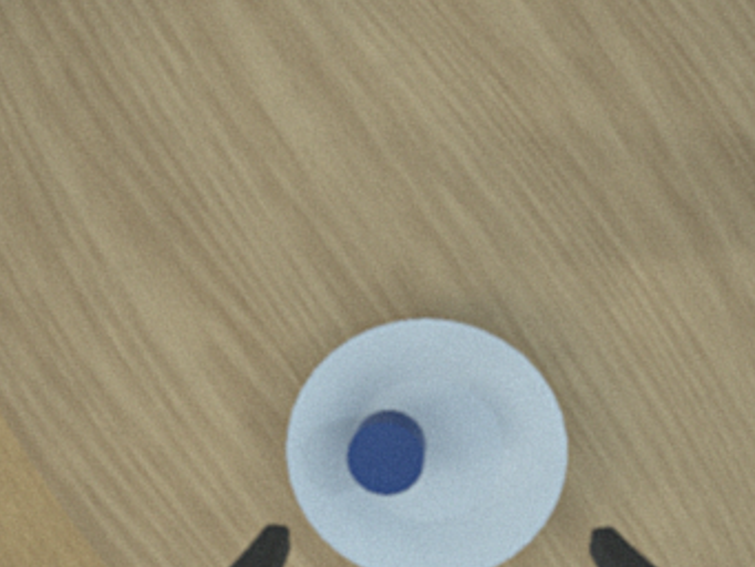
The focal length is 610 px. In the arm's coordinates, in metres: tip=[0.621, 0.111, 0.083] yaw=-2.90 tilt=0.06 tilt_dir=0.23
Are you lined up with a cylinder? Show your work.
Cylinder: at (386, 452)
Spot straight below the gripper: (445, 397)
Gap right in the picture: about -0.029 m
Gap up in the picture: about -0.024 m
Picture right, in the arm's axes = (cos(yaw), sin(yaw)) = (cos(-2.90), sin(-2.90)) = (-0.971, -0.239)
Picture up, in the arm's axes = (-sin(yaw), cos(yaw)) = (0.239, -0.971)
Move = gap right * picture right + gap up * picture up = -0.029 * (-0.971, -0.239) + (-0.024) * (0.239, -0.971) = (0.022, 0.030) m
Target = tip + move = (0.621, 0.111) + (0.022, 0.030) = (0.643, 0.141) m
Length of the move = sqrt(0.022^2 + 0.030^2) = 0.037 m
Lined up (within 0.02 m)? 0.037 >= 0.02, so no
